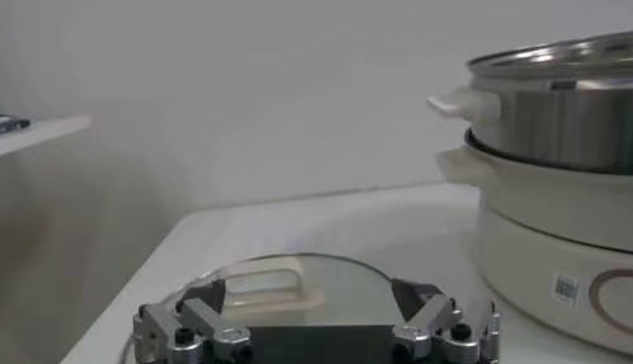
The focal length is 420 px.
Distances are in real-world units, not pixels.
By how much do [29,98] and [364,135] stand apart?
610mm

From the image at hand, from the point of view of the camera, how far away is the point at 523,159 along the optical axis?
330 millimetres

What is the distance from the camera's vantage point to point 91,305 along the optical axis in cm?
84.7

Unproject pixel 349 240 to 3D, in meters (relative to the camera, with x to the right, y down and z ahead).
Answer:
(0.044, 0.080, 0.575)

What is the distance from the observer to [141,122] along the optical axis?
731 millimetres

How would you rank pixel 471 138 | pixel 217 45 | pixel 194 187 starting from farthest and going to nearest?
pixel 194 187, pixel 217 45, pixel 471 138

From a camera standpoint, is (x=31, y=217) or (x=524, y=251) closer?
(x=524, y=251)

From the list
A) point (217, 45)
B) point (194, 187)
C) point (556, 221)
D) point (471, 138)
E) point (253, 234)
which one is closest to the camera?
point (556, 221)

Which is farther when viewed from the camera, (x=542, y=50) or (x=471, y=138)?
(x=542, y=50)

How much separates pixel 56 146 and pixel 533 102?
77.9 cm

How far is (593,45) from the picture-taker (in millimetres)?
481

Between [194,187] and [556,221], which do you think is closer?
[556,221]

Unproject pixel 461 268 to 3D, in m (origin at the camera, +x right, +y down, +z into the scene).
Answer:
(0.161, 0.097, 0.475)

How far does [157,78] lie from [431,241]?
0.52m

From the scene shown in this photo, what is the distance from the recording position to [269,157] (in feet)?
2.44

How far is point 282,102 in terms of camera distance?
715 millimetres

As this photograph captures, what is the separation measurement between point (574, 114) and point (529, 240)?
109mm

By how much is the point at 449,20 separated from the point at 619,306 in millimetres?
503

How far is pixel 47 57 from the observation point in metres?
0.70

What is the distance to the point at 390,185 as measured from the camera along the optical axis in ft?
2.47

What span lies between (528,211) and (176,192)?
1.991 feet

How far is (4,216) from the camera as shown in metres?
0.79

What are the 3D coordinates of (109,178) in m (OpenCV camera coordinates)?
(-0.392, -0.007, 0.764)
